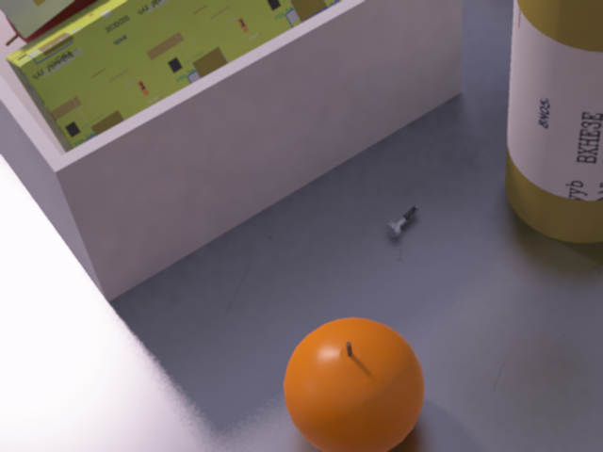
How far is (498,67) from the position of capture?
2.666 ft

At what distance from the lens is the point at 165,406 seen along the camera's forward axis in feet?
2.255

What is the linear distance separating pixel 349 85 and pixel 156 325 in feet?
0.579

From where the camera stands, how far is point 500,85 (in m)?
0.803

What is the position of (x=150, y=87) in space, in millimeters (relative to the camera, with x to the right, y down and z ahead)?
(-85, -78, 707)

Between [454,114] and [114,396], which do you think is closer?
[114,396]

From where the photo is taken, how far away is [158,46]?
704 millimetres

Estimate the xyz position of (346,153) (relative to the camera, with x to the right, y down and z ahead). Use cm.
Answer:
(2.7, -4.4, 77.4)

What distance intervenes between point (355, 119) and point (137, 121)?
157 millimetres

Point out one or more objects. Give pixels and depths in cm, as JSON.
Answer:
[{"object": "box", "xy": [140, 56], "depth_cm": 70.2}]

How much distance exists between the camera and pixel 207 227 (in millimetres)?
741

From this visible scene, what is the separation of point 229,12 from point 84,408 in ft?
0.770

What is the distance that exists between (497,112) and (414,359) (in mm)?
219

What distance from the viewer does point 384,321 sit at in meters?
0.706

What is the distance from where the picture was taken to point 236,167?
719 millimetres

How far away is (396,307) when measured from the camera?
711 millimetres

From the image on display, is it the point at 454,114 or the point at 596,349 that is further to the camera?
the point at 454,114

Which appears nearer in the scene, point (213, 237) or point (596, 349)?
point (596, 349)
